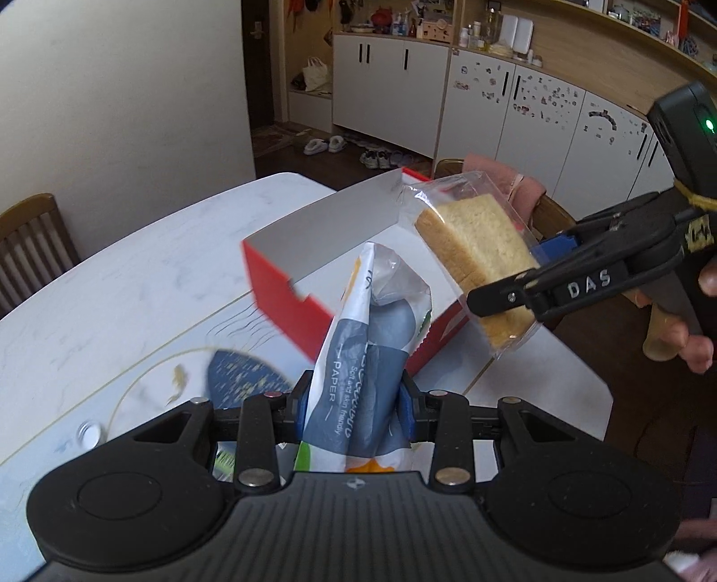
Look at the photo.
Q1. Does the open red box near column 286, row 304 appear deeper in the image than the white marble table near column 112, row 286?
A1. Nope

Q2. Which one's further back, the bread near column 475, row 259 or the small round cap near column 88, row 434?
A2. The small round cap

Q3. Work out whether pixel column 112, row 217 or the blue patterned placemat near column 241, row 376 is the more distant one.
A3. Pixel column 112, row 217

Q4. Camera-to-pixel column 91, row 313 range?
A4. About 40.5 cm

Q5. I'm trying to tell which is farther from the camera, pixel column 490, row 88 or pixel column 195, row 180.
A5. Pixel column 490, row 88

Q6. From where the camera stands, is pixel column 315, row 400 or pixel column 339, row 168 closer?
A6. Pixel column 315, row 400

